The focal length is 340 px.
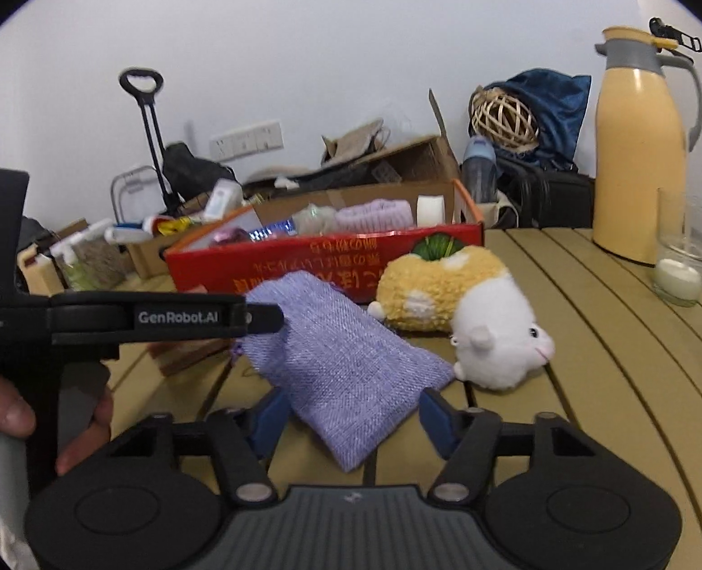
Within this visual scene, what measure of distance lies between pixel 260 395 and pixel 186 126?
1108mm

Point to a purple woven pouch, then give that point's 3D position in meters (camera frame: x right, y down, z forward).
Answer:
(349,364), at (-0.001, 0.046, 0.191)

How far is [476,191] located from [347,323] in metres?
0.46

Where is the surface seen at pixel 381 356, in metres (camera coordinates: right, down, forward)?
(0.018, 0.042, 0.194)

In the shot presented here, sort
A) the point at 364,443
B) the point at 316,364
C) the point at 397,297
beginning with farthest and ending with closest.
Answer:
the point at 397,297
the point at 316,364
the point at 364,443

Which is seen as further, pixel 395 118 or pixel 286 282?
pixel 395 118

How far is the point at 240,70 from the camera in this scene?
0.88 meters

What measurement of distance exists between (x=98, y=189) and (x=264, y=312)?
4.689 feet

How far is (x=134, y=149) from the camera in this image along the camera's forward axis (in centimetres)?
100.7

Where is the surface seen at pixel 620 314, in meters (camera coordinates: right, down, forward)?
(0.236, 0.020, 0.224)

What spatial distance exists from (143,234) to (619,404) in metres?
0.66

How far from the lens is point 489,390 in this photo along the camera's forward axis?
0.19 m

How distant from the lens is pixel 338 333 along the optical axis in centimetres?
20.8

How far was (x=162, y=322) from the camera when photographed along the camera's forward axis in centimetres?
11.2

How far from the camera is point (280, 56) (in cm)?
85.6

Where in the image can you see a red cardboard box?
(326, 264)

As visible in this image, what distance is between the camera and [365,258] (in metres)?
0.28

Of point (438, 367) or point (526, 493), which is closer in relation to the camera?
point (526, 493)

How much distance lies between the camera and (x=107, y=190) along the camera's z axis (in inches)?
42.49

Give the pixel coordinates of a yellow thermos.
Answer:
[643,147]

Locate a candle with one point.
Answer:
[679, 269]
